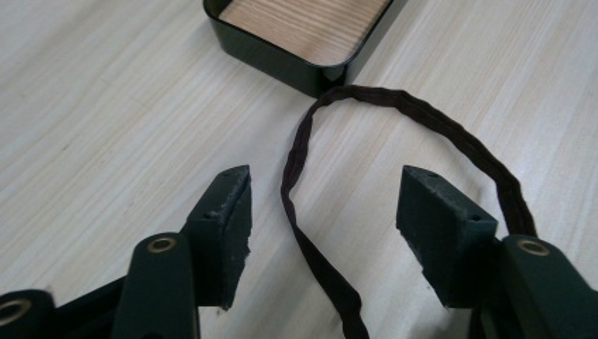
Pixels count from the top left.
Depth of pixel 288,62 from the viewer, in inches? Around 6.6 inches
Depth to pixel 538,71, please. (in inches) Around 7.4 inches
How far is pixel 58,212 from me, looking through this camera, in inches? Around 6.6 inches
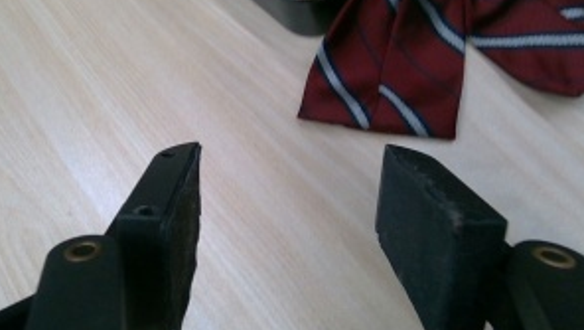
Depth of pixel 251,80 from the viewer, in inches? Around 7.8 inches
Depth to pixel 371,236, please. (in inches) Around 6.9 inches
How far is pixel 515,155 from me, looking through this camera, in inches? Around 6.9 inches
